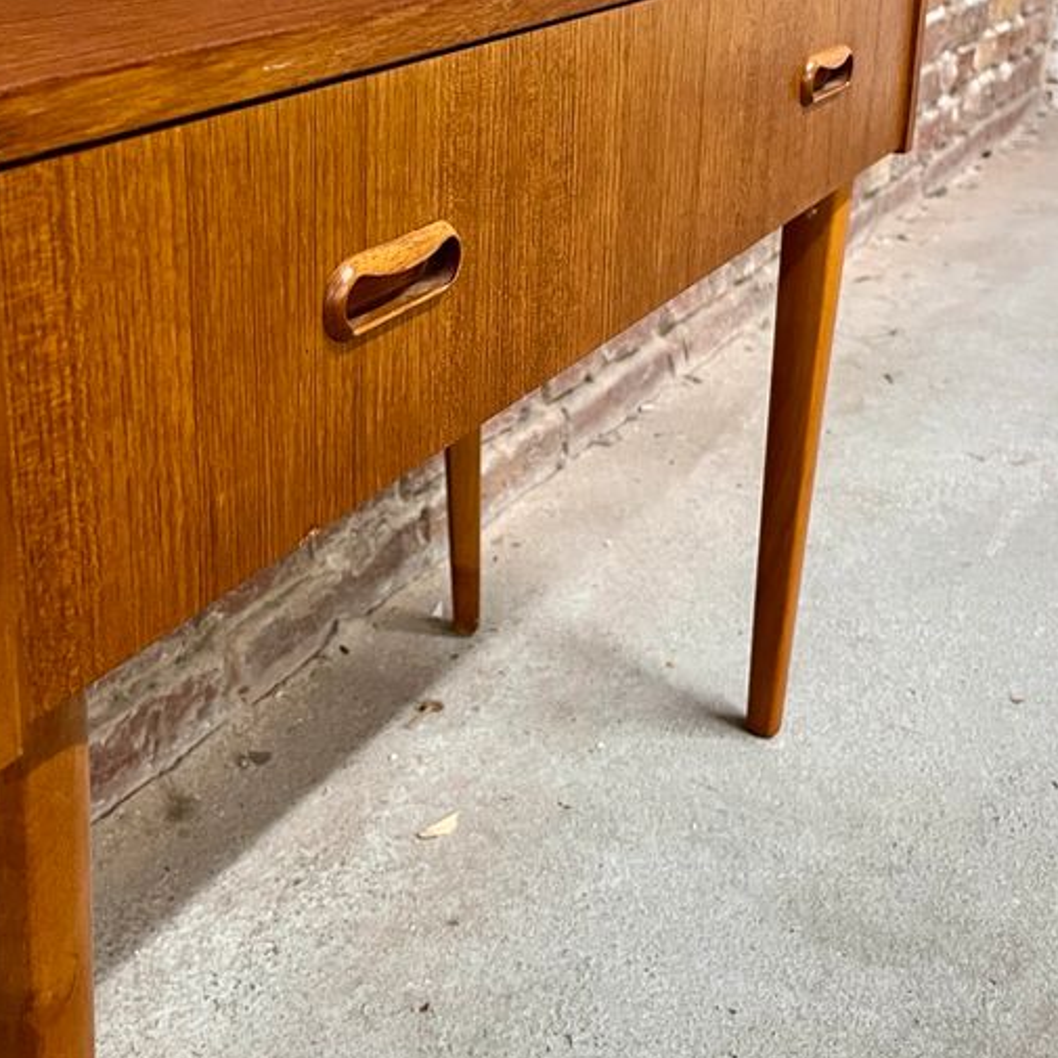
measured distance the tapered wooden leg seen at x=795, y=441 to the point at x=405, y=981 (centimeters)	35.4
the tapered wooden leg seen at x=795, y=441 camera depth (centimeters)	112.7
closer to camera (the point at x=914, y=728 vs the point at x=405, y=981)	point at x=405, y=981
measured depth of the point at x=857, y=822 (centimeters)	109.3
Distance (the point at x=914, y=728, the point at x=857, y=822) (centimeters)	10.5
the point at x=267, y=979 depth from viewpoint (centimeters)	98.1
